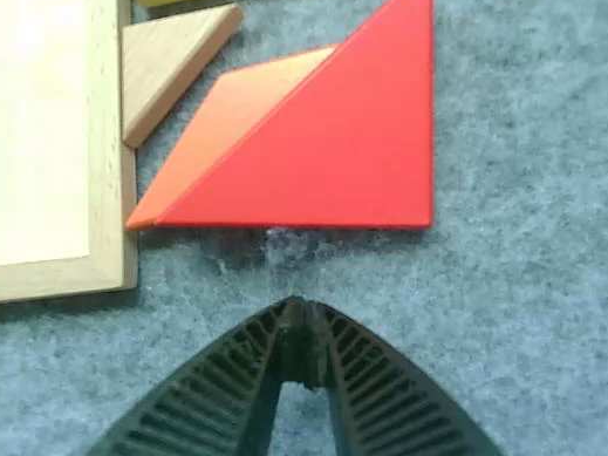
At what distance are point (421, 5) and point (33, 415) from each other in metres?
0.145

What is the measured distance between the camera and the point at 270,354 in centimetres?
10.4

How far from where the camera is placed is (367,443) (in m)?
0.084

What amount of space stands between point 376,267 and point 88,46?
99 mm

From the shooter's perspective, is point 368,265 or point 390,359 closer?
point 390,359

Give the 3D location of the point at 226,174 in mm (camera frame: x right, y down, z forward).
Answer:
(-18, -13, 125)

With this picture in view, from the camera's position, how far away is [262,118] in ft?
0.415

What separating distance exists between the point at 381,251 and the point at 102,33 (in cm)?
9.6

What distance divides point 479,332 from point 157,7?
127 millimetres

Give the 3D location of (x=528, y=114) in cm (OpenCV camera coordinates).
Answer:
(5.8, -2.9, 13.3)

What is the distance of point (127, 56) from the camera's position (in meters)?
0.146

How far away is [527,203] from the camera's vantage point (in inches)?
5.12

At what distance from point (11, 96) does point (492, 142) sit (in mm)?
136

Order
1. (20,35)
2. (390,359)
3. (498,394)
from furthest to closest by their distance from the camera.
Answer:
(20,35)
(498,394)
(390,359)

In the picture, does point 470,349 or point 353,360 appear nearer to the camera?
point 353,360

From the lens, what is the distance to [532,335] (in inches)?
4.93

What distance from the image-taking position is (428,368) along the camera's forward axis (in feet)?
0.424

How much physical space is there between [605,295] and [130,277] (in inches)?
4.64

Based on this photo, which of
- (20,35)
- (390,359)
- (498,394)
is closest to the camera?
(390,359)

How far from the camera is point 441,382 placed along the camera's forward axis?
128 mm

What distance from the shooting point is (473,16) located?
13.8 centimetres

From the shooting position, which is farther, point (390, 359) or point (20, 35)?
point (20, 35)

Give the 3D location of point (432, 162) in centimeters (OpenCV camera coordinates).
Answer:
(3.1, -1.6, 12.6)
